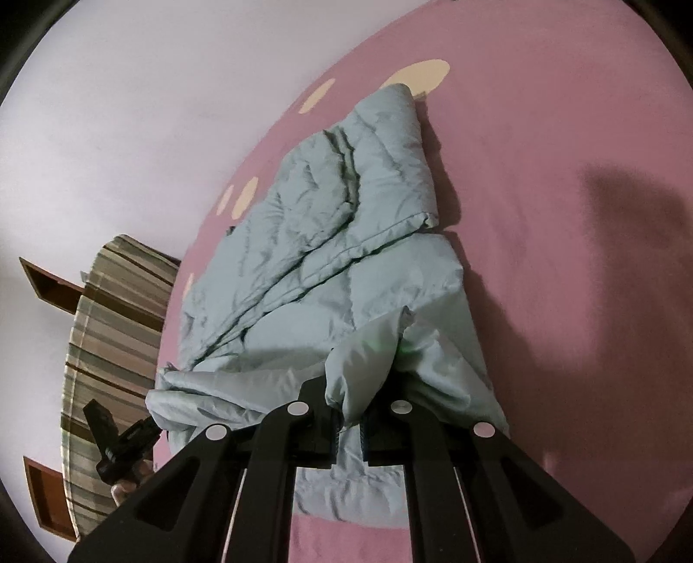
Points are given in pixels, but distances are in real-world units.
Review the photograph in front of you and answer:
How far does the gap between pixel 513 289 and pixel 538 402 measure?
54 millimetres

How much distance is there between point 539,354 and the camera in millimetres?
90

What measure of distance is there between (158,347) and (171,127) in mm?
926

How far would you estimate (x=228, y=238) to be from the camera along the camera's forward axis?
1.140ft

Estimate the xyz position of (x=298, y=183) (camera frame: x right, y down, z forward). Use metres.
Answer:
(-0.052, -0.109, 0.253)

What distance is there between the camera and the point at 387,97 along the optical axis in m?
0.194

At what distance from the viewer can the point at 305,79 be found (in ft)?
1.731

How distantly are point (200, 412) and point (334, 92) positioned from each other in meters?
0.513

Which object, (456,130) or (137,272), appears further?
(137,272)

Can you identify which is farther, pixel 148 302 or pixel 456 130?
pixel 148 302

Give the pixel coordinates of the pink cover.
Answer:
(563, 130)

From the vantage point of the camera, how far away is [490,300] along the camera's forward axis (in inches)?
4.59

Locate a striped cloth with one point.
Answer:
(108, 325)

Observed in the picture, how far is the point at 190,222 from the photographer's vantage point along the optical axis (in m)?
0.963

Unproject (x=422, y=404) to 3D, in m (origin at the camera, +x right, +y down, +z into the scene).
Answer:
(0.026, 0.041, 0.087)

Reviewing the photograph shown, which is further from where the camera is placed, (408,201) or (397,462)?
(408,201)

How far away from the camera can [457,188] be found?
0.152 metres

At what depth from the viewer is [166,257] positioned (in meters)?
1.146

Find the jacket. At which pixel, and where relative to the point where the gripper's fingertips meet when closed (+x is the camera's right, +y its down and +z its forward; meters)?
[329, 225], offset (-0.014, -0.081, 0.052)

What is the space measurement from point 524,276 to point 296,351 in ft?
0.494
